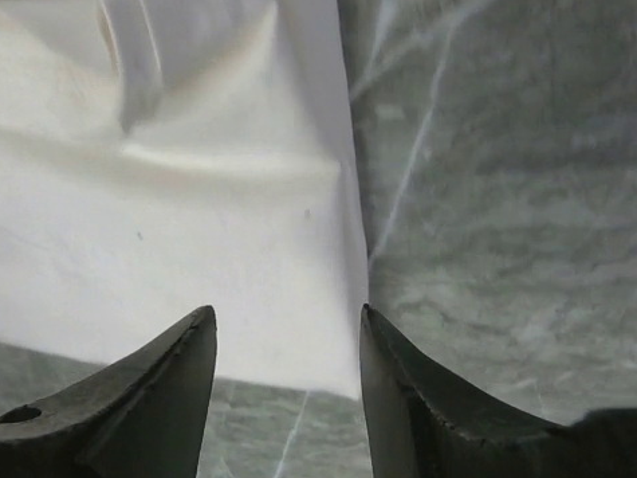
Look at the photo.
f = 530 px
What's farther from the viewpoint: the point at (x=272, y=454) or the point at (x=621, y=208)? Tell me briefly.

The point at (x=272, y=454), it's more distant.

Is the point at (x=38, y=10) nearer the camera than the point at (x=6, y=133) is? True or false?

True

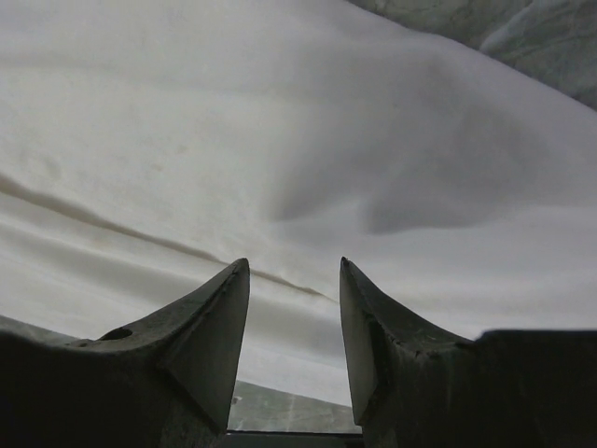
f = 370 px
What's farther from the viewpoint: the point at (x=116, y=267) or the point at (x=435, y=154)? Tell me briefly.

The point at (x=116, y=267), it's more distant.

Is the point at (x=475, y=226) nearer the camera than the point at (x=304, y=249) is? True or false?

True

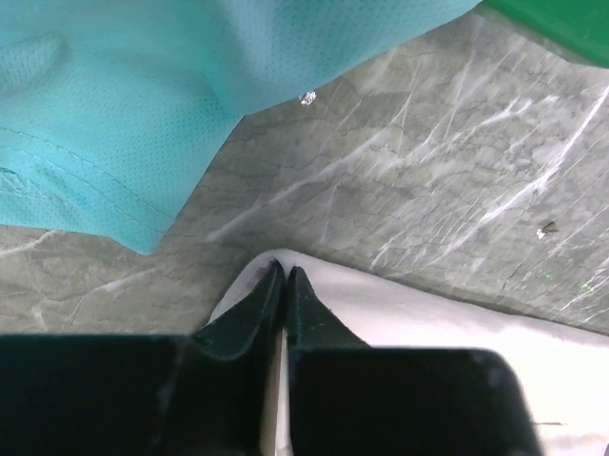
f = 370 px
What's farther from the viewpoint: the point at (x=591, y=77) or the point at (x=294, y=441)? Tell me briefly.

The point at (x=591, y=77), it's more distant.

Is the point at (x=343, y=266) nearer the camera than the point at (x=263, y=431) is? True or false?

False

